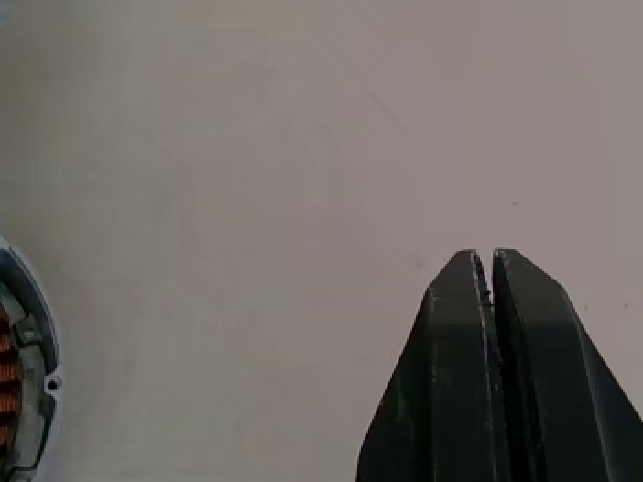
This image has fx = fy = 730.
the spot at (251, 334) distance from lens (centimeters) ... 20.4
line length the spot at (462, 301) to the spot at (424, 352) (centimeters) ... 1.0
nearer of the spot at (524, 189) and the spot at (462, 301) ... spot at (462, 301)
lens-to-spot at (484, 209) distance (centimeters) ... 25.3
the spot at (424, 352) distance from viewpoint (centimeters) ... 7.7
closest between the spot at (96, 327) and the spot at (477, 481) ... spot at (477, 481)
